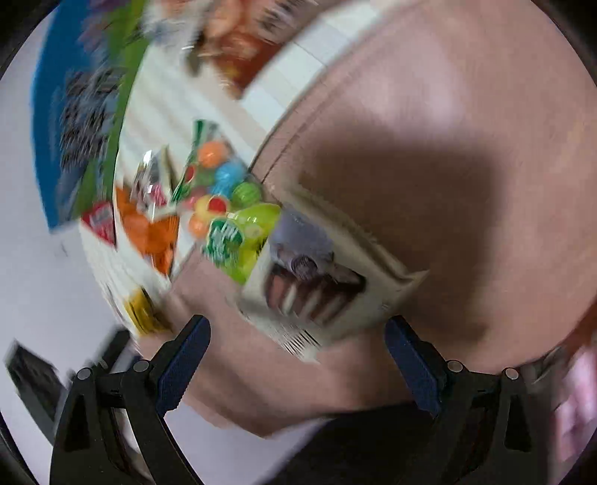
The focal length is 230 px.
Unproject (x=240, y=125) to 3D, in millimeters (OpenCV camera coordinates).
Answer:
(-36, -81, 128)

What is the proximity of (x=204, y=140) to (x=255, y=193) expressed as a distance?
0.189 ft

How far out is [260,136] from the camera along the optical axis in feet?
0.407

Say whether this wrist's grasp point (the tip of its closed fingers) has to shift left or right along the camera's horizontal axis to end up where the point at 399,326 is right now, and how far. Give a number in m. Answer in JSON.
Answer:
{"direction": "right", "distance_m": 0.047}

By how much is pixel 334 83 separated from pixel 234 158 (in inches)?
3.14

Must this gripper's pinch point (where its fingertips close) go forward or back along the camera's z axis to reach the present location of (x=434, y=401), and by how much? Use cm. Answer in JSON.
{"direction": "back", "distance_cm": 7.3}

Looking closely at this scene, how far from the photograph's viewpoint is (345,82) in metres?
0.087

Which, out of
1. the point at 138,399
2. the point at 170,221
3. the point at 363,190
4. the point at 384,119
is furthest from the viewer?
the point at 170,221

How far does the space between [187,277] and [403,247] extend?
0.209 m

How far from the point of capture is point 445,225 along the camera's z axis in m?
0.099

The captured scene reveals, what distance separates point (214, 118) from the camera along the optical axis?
0.441ft

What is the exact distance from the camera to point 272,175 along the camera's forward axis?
133 millimetres

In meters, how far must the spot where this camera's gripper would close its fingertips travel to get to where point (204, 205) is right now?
0.088

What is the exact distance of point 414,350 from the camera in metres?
0.080

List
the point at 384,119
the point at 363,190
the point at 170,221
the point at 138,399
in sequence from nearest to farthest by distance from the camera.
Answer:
1. the point at 138,399
2. the point at 384,119
3. the point at 363,190
4. the point at 170,221

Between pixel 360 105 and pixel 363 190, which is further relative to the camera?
pixel 363 190

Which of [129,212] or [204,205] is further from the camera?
[129,212]

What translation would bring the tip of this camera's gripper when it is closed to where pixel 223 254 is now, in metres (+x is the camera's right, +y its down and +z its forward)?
(-0.045, -0.036, 0.004)

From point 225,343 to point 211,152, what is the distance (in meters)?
0.204

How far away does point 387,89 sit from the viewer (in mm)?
80

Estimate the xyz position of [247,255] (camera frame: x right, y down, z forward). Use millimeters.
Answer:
(-29, 1, 134)

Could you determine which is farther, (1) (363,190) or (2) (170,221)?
(2) (170,221)

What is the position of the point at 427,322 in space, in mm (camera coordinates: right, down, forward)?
(84, 45, 127)

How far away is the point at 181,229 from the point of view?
0.198 metres

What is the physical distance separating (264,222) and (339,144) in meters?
0.058

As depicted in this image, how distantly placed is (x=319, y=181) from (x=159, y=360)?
11.5cm

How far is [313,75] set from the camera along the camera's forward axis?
9.2 cm
